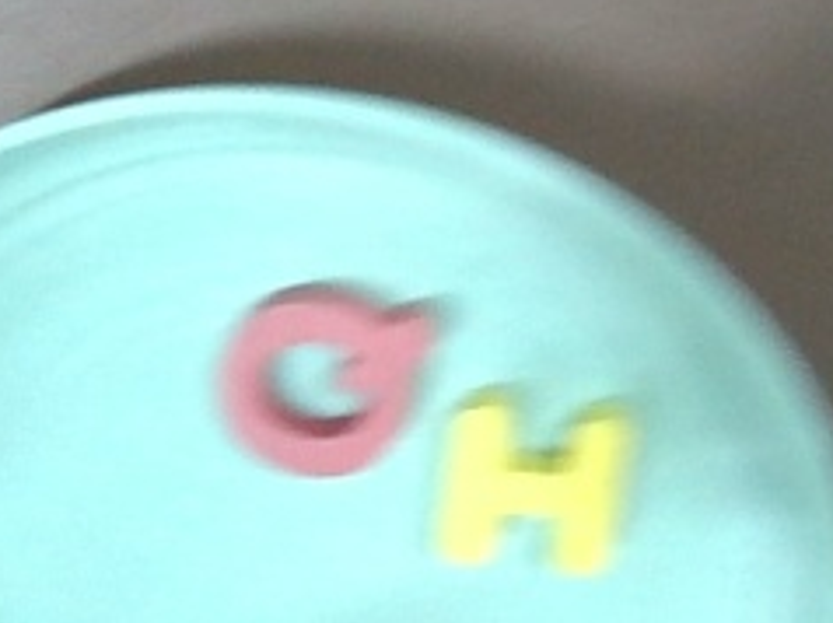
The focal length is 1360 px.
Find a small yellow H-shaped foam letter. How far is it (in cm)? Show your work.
Pixel: (572, 488)
Edges: (442, 472), (623, 494)
Size in the image = sqrt((623 - 442)^2 + (494 - 472)^2) = 182 px
Actual size ≈ 3.2 cm
Depth = focal length * actual size / size in the image = 1360 * 3.2 / 182 = 23.9 cm
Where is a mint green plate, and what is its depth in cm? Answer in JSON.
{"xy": [26, 617], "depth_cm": 26.0}
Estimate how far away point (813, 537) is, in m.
0.230
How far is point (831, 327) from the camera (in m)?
0.237
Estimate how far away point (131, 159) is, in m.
0.213
